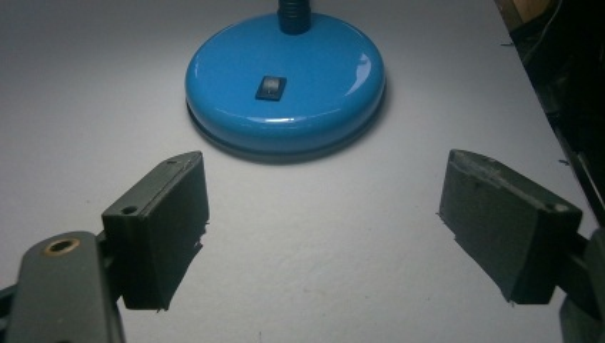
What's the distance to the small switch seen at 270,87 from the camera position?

7.6 inches

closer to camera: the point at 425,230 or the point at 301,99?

the point at 425,230

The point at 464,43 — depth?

10.3 inches

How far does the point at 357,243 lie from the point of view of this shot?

6.2 inches

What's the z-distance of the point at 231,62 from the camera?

8.4 inches

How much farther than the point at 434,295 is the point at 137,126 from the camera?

2.9 inches

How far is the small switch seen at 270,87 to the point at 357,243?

4.2 inches

